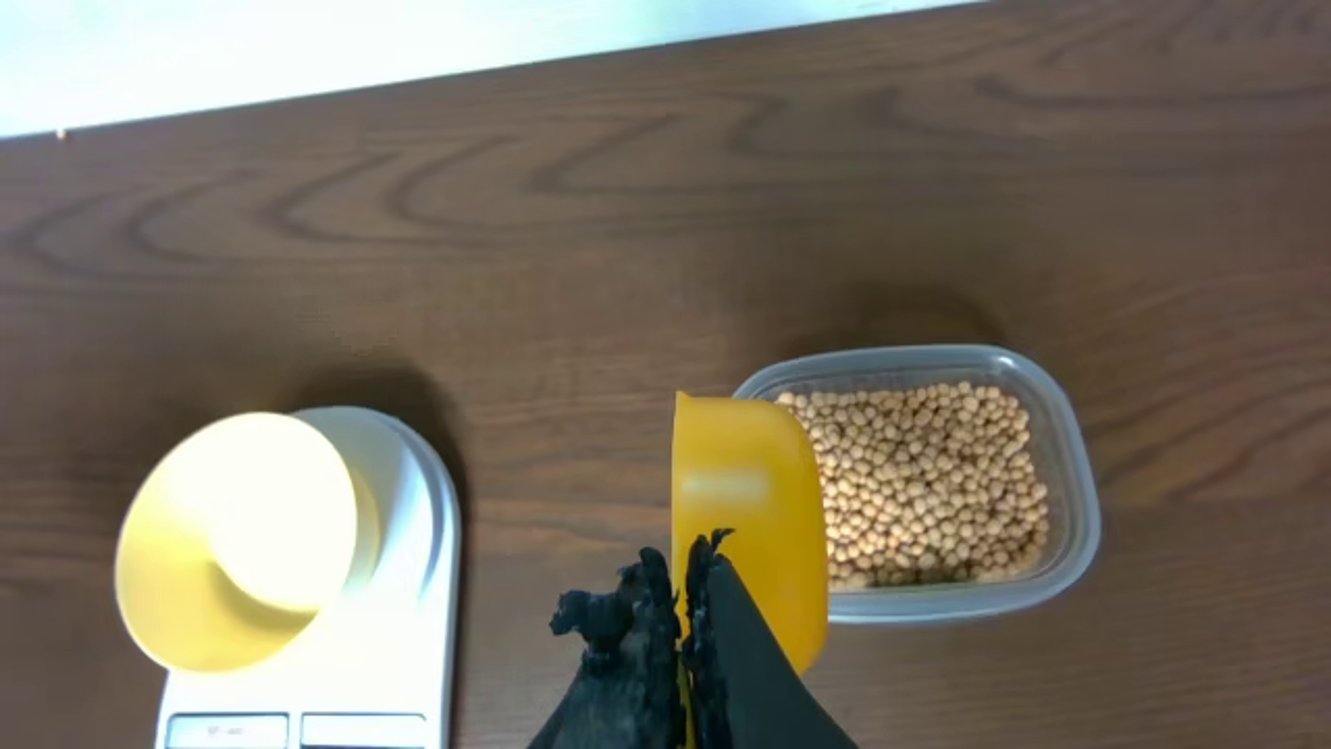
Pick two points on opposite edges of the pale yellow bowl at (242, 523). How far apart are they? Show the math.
Real size: about 12.0 cm
Edges: (135, 638), (333, 448)
Apparent size = sqrt((333 - 135)^2 + (638 - 448)^2) = 274 px
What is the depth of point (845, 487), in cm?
31.5
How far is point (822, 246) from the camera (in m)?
0.421
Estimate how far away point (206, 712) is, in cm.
34.8
